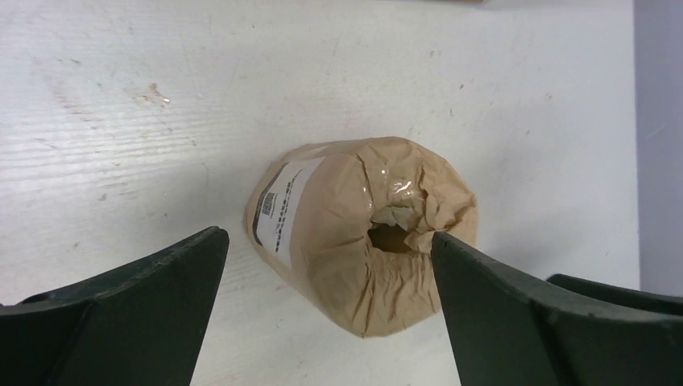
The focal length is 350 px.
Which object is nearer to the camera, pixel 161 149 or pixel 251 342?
pixel 161 149

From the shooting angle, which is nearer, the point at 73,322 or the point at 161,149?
the point at 73,322

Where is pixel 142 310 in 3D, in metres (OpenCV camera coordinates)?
(-0.050, 0.028, 0.087)

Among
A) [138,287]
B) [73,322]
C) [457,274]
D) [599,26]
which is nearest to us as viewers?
[73,322]

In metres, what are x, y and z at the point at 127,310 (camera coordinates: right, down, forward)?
(-0.050, 0.027, 0.081)

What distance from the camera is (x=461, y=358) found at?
112 millimetres

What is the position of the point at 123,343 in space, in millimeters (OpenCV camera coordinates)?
(-50, 34, 80)

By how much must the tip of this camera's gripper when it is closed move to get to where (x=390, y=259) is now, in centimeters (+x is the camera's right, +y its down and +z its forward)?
(3.2, 1.6, 3.8)

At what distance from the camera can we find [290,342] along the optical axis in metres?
0.286

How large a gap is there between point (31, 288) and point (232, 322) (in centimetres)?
12.6

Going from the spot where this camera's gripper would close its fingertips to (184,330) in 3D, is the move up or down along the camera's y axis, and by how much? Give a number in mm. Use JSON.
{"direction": "down", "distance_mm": 26}

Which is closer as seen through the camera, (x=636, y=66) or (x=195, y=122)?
(x=195, y=122)

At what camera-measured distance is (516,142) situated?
377 millimetres

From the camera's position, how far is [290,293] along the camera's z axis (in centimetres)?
28.2

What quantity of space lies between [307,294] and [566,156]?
38.8 cm

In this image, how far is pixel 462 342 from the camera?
0.364 feet

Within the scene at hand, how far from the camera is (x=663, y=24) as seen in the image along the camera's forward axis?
0.458 m

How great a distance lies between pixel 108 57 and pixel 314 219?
0.579 feet

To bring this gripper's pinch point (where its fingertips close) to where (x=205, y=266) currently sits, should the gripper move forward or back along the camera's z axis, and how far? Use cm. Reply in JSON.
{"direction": "back", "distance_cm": 2.2}

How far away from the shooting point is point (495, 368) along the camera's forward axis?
88mm

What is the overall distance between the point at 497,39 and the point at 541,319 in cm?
36.2

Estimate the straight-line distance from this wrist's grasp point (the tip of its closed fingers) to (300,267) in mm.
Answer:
27

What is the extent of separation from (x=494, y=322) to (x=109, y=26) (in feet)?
0.868

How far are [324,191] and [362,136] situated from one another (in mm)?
148

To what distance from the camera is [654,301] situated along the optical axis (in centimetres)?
22.3

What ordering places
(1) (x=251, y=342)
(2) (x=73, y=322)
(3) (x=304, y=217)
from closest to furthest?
(2) (x=73, y=322)
(3) (x=304, y=217)
(1) (x=251, y=342)

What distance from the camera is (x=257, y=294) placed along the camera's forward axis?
0.271m
